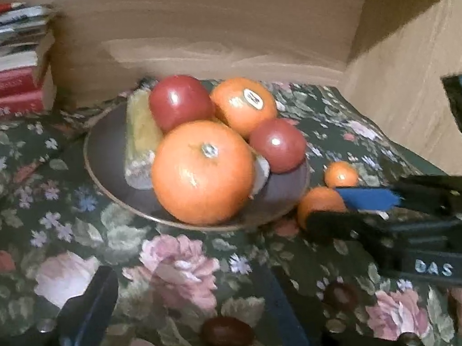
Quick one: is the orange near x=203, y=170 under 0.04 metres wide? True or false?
false
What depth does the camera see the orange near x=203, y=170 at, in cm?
14.7
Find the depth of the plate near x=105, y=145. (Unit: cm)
22.6
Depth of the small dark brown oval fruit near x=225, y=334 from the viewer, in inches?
4.9
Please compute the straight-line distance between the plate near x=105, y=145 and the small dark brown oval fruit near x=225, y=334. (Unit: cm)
17.7
